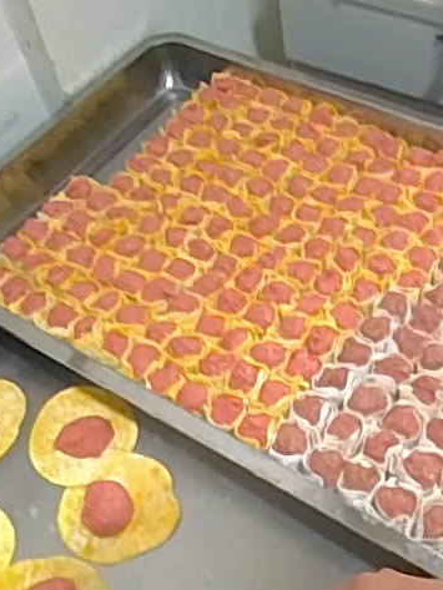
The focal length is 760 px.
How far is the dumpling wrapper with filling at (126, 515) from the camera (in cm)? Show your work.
Edge pixels: (62, 540), (171, 475)
Actual size ≈ 9.3 cm
Size in the image = √((171 - 62)² + (540 - 475)²) = 127 px
Distance from the camera = focal length × actual size / size in the image = 760 × 9.3 / 127 = 55.7 cm
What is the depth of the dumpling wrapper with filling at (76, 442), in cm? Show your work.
Edge pixels: (29, 436), (138, 436)
Actual size ≈ 8.5 cm
Size in the image = 138 - 29 = 109 px
Distance from the camera = focal length × actual size / size in the image = 760 × 8.5 / 109 = 59.3 cm
